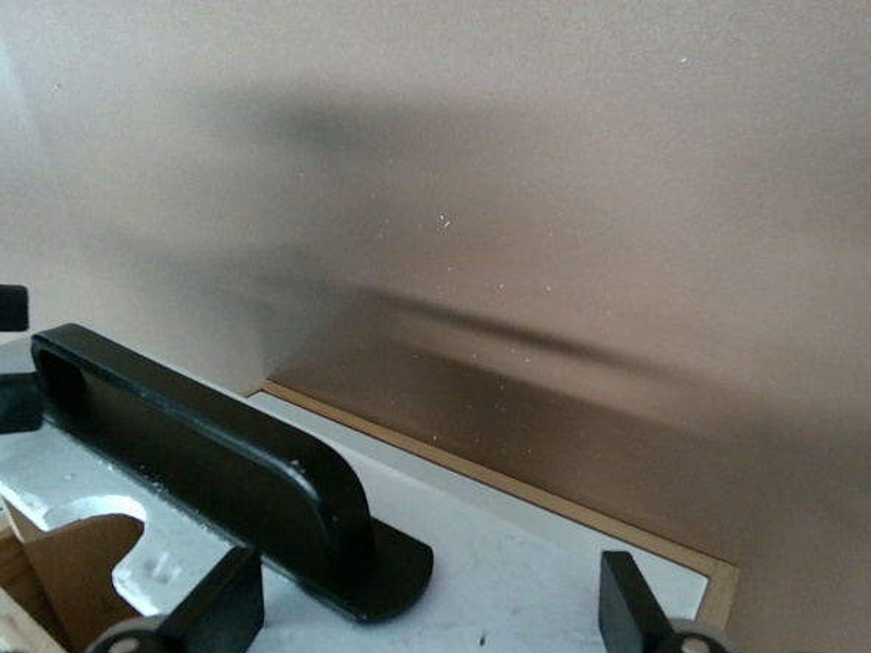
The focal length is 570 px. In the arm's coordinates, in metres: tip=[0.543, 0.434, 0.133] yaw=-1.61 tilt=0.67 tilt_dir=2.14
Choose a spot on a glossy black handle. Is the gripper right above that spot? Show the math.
Glossy black handle: at (205, 459)
Where the gripper would land: (437, 563)
Offset right in the image: about -0.085 m
Offset up in the image: about 0.012 m
Image right, in the arm's axes = (cos(yaw), sin(yaw)) = (cos(-1.61), sin(-1.61)) = (-0.039, -0.999)
Image up, in the arm's axes = (-sin(yaw), cos(yaw)) = (0.999, -0.039)
Move = offset right * image right + offset up * image up = -0.085 * (-0.039, -0.999) + 0.012 * (0.999, -0.039) = (0.015, 0.084) m
Goal = tip + move = (0.543, 0.434) + (0.015, 0.084) = (0.558, 0.518) m
Length of the move = sqrt(0.015^2 + 0.084^2) = 0.085 m
Lined up (within 0.02 m)? 0.085 >= 0.02, so no
